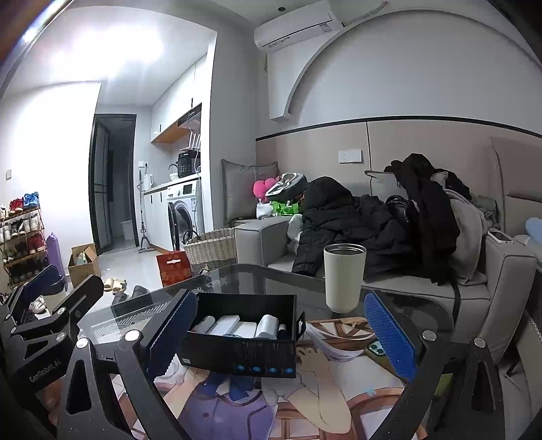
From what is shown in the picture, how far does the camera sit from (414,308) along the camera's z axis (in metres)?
0.373

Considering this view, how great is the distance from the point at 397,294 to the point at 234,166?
1472mm

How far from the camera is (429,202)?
0.627m

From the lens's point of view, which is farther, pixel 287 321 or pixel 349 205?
pixel 349 205

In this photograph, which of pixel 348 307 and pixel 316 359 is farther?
pixel 348 307

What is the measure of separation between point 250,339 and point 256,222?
34.71 inches

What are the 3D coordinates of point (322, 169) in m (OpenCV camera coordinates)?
(0.328, -0.499, 1.512)

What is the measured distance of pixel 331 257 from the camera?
0.371m

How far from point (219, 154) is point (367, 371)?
1656 millimetres

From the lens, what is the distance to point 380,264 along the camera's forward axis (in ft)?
2.410

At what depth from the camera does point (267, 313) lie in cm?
34.0

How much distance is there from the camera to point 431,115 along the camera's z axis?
94.8 centimetres

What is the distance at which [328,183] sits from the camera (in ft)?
3.756

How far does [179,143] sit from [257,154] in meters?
1.735

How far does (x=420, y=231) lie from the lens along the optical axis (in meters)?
0.668

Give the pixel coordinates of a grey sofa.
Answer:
[508,270]

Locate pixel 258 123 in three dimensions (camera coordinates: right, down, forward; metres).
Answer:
(-0.208, -1.088, 1.818)

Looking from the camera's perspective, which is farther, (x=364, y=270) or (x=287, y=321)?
(x=364, y=270)
